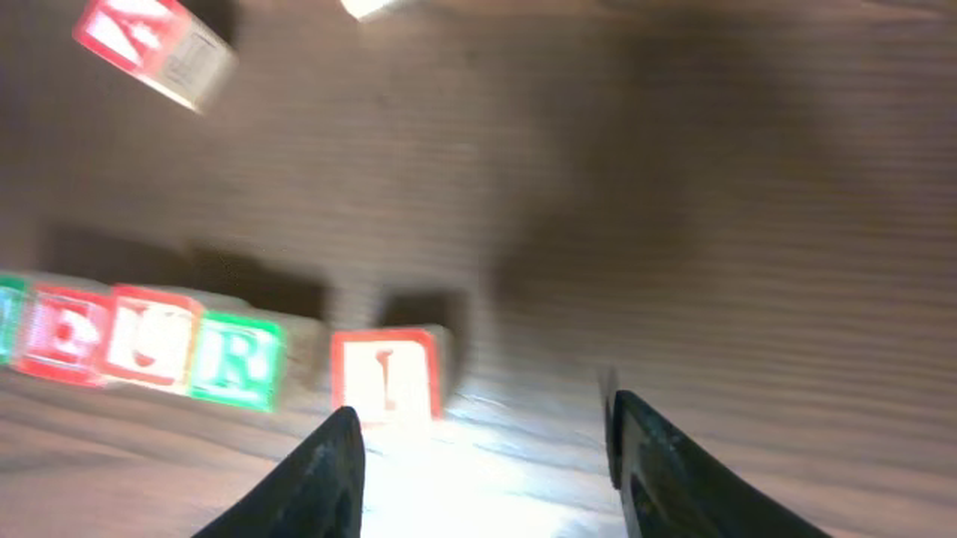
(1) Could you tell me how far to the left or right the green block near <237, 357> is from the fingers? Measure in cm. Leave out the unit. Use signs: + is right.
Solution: -7.4
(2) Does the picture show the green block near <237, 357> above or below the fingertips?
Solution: above
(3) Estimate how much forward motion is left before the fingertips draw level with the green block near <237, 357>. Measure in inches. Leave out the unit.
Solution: 2.1
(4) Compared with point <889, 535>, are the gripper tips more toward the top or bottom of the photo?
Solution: top
